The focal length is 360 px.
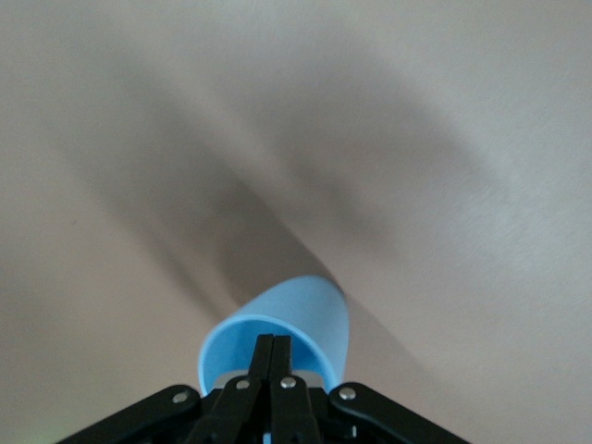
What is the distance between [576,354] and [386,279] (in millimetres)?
128

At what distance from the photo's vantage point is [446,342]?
0.254m

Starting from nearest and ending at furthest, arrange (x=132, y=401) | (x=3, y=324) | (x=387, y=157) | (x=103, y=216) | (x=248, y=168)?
(x=387, y=157) → (x=248, y=168) → (x=103, y=216) → (x=132, y=401) → (x=3, y=324)

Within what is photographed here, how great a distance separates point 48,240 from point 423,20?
1.261 ft

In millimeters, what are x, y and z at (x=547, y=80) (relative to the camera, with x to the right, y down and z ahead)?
(147, -85, 210)

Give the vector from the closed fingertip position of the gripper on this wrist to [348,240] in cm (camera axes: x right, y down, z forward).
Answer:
(4.7, -4.8, 9.9)

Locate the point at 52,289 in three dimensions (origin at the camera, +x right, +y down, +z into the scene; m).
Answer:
(-0.255, 0.069, 0.368)

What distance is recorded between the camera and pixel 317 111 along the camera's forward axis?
254mm

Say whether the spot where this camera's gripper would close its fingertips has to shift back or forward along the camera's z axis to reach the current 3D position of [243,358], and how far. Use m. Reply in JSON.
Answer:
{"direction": "forward", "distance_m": 0.058}

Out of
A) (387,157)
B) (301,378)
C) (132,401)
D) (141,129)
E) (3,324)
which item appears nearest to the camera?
(301,378)

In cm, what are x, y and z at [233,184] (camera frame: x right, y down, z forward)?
(-5.1, -3.1, 28.4)

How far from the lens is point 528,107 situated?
215mm

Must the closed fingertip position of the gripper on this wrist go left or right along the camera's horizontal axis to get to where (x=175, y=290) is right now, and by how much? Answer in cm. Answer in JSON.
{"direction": "left", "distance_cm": 9.9}

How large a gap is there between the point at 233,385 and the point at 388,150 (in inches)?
7.22

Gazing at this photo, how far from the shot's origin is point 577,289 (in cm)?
22.3

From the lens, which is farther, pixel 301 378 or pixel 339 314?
pixel 339 314

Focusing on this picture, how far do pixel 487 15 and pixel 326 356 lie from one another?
218 mm

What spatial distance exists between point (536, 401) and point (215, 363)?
0.712 feet

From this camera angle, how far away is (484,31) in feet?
0.707

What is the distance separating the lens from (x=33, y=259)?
1.208 ft

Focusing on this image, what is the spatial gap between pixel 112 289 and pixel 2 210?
0.154m

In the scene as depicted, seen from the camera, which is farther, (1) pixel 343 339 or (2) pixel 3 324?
(2) pixel 3 324

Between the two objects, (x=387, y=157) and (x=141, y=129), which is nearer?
(x=387, y=157)

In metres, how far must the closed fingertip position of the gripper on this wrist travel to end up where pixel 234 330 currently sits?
0.062

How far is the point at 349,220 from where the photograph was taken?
0.855 ft

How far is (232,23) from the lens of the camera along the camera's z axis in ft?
0.859

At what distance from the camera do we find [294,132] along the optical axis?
0.859ft
